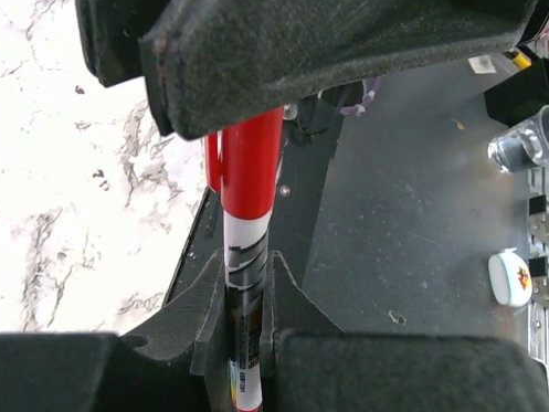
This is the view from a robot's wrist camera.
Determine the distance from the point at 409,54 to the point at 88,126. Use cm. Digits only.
36
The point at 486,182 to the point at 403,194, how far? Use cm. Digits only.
19
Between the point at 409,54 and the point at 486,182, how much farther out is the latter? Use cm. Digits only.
59
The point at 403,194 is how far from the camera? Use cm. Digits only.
56
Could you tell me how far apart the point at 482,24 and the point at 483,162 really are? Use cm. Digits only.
65
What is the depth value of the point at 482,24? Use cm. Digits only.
9
